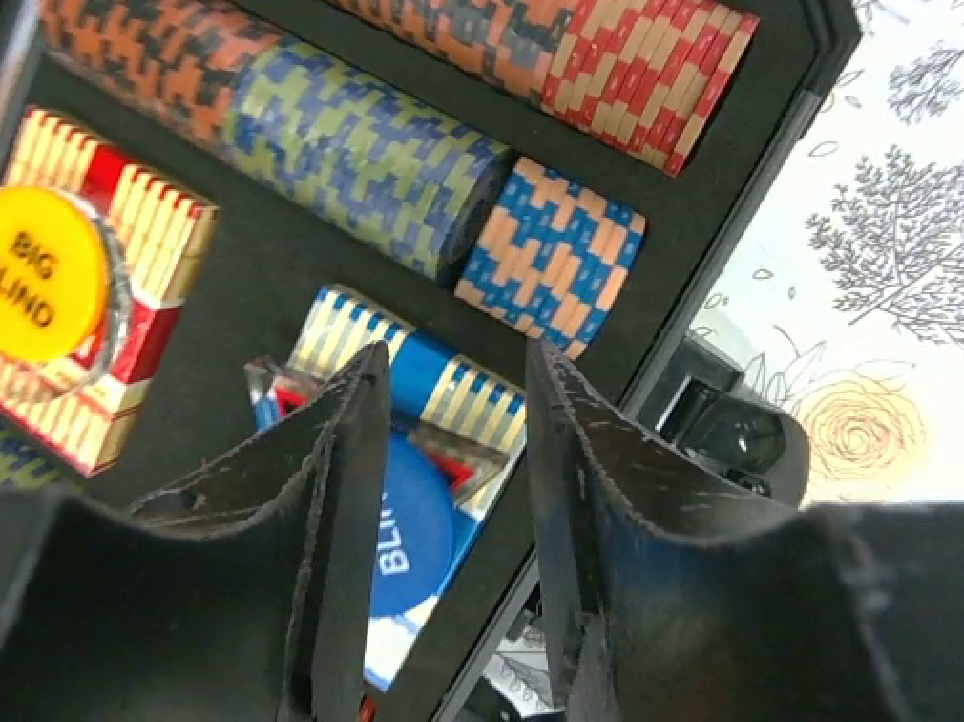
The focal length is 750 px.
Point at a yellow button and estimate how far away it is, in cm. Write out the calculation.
Position in the image: (31, 254)
Edge pixels: (33, 188), (33, 361)
Apparent span = 361 - 188 = 173 px
Real span ~ 4.8 cm
Distance = focal length * real span / apparent span = 750 * 4.8 / 173 = 20.8 cm
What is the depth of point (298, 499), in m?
0.075
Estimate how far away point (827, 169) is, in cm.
21.5
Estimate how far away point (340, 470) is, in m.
0.090
